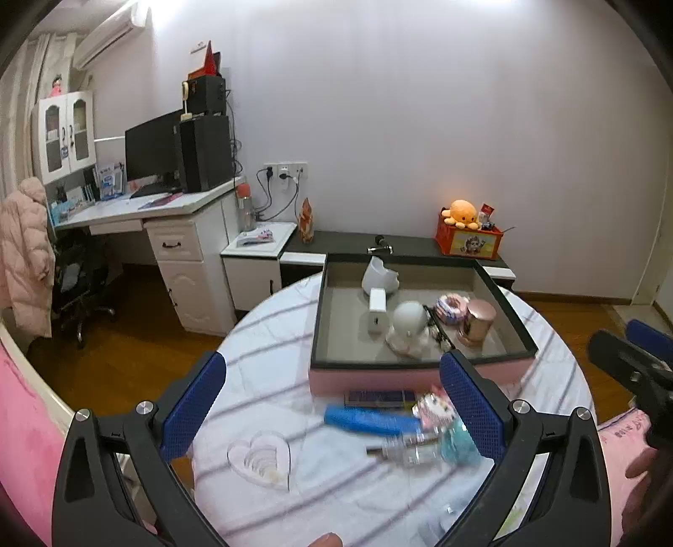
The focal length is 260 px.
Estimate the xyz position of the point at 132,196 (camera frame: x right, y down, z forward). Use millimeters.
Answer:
(-1249, -511, 1233)

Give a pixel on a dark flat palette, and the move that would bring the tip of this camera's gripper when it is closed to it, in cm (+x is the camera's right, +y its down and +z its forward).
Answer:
(378, 398), offset (5.3, 9.7, 12.6)

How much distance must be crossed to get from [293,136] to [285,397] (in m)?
1.30

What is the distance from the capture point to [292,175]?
1.33m

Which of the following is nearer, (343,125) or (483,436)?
(483,436)

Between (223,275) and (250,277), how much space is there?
0.472 feet

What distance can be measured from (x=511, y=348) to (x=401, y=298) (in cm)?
20.0

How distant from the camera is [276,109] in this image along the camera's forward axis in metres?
1.14

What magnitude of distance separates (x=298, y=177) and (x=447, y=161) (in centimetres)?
81.3

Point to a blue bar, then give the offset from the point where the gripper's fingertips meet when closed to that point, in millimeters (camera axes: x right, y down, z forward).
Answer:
(365, 420), offset (36, 110, 102)

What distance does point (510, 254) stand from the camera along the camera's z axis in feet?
4.56

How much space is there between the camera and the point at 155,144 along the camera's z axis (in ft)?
3.63

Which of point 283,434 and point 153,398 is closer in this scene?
point 283,434

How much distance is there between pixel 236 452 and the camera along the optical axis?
8.05 inches

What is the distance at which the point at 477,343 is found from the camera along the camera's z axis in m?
0.32

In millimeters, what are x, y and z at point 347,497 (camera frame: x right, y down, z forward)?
(16, 198, 170)

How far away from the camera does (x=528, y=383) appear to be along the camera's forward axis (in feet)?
0.83

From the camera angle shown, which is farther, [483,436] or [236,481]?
[236,481]

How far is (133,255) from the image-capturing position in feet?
5.93
